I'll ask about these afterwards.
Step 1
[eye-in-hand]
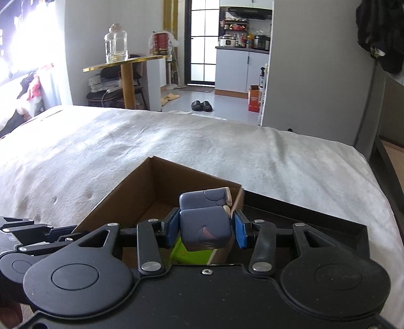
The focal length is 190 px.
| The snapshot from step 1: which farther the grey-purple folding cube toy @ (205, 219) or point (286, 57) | point (286, 57) |
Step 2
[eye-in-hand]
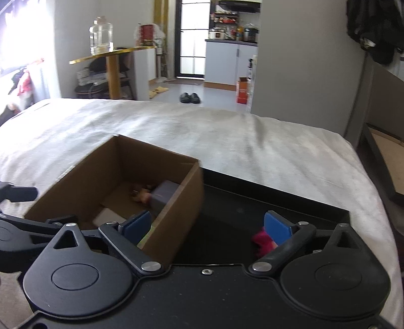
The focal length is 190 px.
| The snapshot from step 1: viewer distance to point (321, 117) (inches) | 50.2 |
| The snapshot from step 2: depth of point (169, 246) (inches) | 7.0 |
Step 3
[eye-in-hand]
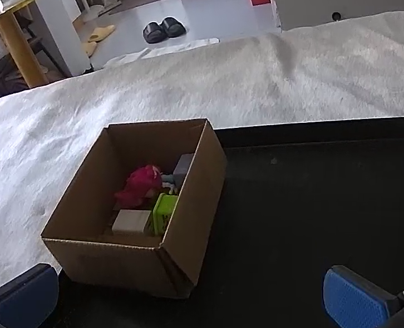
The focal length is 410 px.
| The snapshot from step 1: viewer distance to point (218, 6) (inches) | 84.6 |
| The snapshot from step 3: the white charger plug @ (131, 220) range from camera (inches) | 19.1 |
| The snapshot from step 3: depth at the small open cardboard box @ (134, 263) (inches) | 14.6 |
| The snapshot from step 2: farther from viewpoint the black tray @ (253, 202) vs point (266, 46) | point (266, 46) |
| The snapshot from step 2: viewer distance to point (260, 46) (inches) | 44.9 |
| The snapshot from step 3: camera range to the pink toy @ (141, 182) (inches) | 19.2 |
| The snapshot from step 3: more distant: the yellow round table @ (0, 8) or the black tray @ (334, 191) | yellow round table |
